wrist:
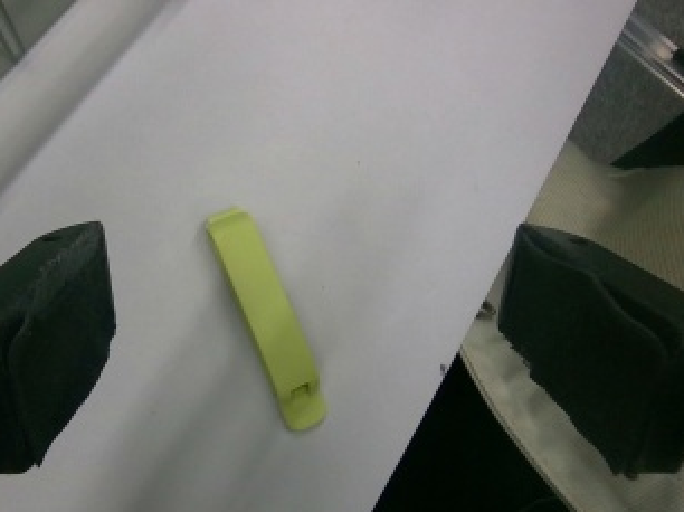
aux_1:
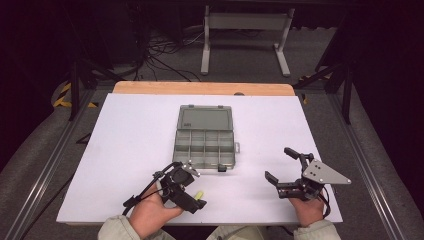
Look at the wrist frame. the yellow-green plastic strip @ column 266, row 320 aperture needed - 14 mm.
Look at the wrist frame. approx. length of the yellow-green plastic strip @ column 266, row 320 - 69 mm.
